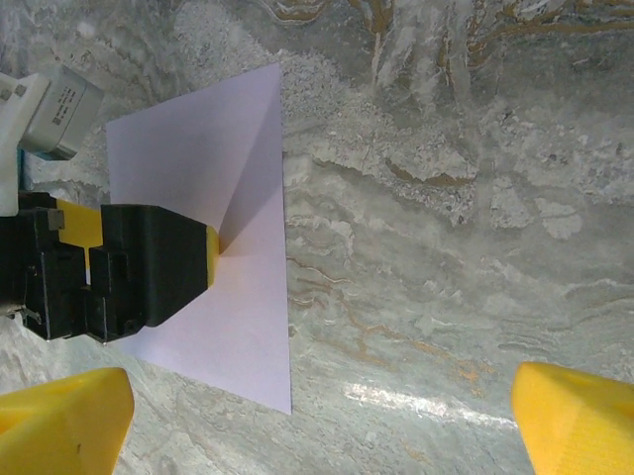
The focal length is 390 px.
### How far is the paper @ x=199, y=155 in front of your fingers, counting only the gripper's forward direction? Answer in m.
0.184 metres

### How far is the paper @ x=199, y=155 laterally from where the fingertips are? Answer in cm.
Left by 7.8 centimetres

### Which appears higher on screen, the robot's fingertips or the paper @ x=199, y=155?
The paper @ x=199, y=155

